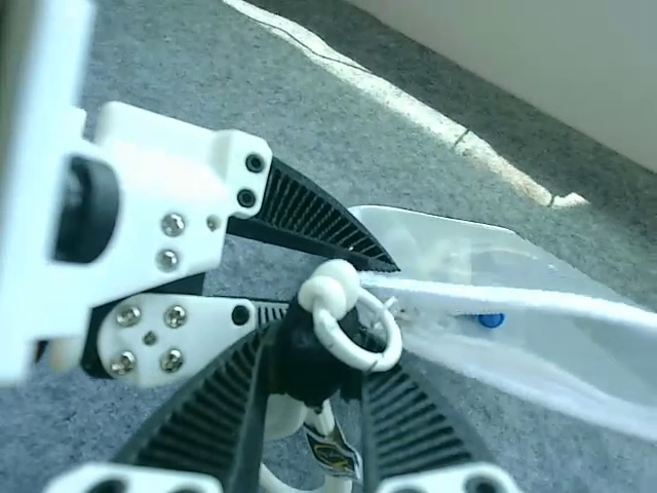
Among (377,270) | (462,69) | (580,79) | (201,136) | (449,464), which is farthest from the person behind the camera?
(462,69)

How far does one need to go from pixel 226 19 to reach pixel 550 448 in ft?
1.615

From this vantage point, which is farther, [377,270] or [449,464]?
[377,270]

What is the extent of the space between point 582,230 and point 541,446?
0.192 metres

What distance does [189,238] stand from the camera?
11.7cm

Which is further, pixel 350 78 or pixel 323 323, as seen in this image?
pixel 350 78

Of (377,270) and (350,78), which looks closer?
(377,270)

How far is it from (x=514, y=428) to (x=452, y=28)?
41.7 cm

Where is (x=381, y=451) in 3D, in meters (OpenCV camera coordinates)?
(0.008, 0.038, 0.086)

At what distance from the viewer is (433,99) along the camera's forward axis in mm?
466

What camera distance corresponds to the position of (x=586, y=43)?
1.406ft

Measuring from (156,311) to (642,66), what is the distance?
466 mm

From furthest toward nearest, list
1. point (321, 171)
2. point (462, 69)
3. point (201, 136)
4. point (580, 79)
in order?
point (462, 69) → point (580, 79) → point (321, 171) → point (201, 136)

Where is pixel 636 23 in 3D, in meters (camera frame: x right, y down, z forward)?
(0.254, -0.192, 0.394)

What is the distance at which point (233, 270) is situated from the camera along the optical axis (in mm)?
295

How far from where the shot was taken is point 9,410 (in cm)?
22.5

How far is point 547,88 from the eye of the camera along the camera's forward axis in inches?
18.61

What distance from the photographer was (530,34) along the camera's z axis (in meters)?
0.456

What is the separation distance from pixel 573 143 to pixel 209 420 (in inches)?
18.37

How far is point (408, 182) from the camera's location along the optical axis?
379 mm

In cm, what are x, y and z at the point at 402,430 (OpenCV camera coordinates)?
(1.2, 3.6, 9.0)

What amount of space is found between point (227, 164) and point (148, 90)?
31.8 centimetres

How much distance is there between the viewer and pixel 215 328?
13.1 centimetres
